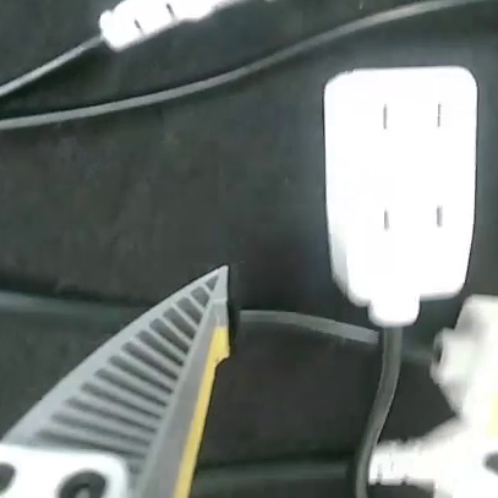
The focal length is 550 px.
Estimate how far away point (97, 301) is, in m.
0.13
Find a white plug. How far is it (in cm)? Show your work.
Location: (400, 125)
Endpoints: (400, 69), (400, 323)
Span in the image = 323 - 69 = 254 px
Actual span ≈ 5.7 cm
Depth = focal length * actual span / span in the image = 550 * 5.7 / 254 = 12.3 cm
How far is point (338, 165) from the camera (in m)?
0.12
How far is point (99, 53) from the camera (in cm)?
12.0
